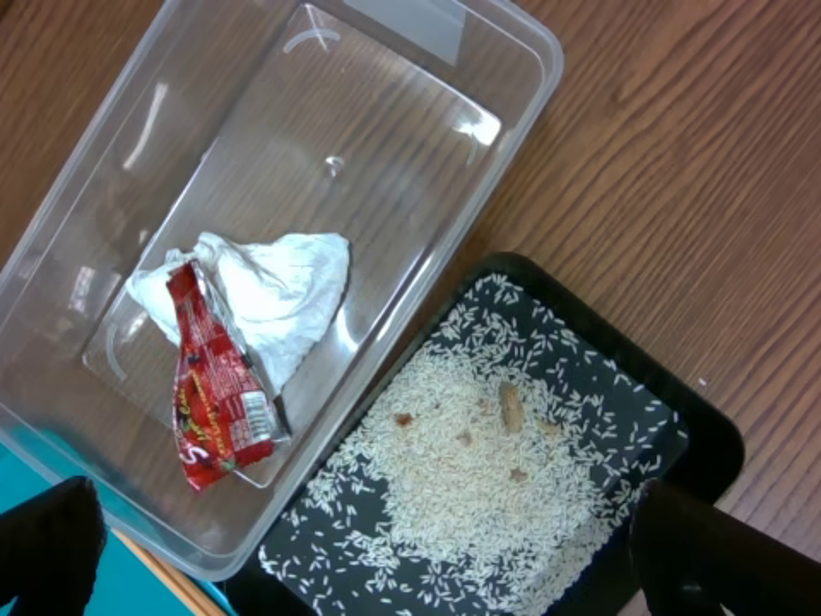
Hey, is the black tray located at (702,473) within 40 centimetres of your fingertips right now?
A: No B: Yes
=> B
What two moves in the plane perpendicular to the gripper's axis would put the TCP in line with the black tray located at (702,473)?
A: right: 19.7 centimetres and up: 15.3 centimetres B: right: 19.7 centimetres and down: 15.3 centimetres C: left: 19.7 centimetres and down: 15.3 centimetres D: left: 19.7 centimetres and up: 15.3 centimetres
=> B
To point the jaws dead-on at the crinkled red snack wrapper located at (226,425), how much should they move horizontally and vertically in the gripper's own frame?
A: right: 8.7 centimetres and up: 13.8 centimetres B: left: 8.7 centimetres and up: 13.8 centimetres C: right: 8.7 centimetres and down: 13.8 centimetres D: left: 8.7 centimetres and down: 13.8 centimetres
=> D
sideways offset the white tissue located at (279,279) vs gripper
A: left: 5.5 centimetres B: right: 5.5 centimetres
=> A
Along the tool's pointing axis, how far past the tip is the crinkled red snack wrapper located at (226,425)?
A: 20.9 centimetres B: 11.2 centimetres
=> A
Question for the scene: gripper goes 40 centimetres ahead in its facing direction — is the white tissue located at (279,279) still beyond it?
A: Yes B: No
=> B
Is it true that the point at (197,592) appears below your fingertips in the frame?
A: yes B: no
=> A
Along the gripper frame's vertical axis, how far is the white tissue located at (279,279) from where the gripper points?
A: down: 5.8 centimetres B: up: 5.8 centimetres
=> A
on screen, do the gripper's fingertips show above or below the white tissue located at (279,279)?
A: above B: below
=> B
